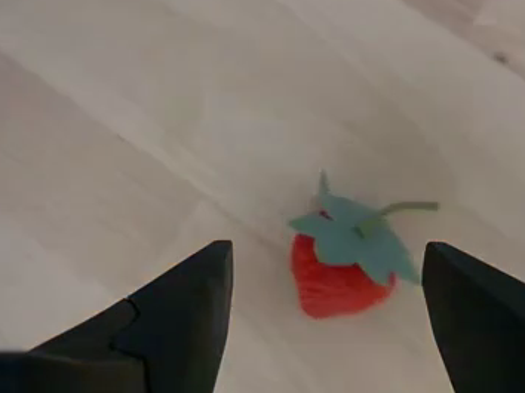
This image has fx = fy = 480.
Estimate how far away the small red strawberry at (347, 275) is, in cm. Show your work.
Real size ≈ 3.7 cm
Endpoints: (337, 315), (366, 206)
Apparent size = √((366 - 337)² + (315 - 206)²) = 113 px
Depth = focal length × real size / apparent size = 480 × 3.7 / 113 = 15.7 cm
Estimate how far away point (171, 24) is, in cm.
17.3
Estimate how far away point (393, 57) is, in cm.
16.8
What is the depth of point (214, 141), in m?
0.170
